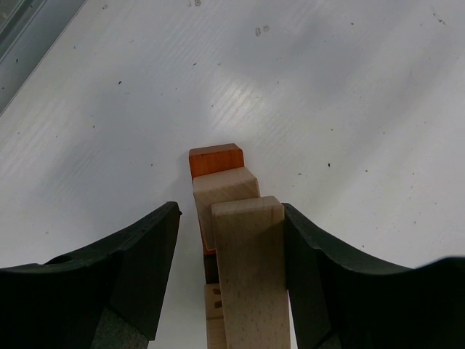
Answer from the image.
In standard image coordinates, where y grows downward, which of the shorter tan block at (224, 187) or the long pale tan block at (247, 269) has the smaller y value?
the shorter tan block
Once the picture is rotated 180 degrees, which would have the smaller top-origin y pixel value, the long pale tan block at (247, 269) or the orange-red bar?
the long pale tan block
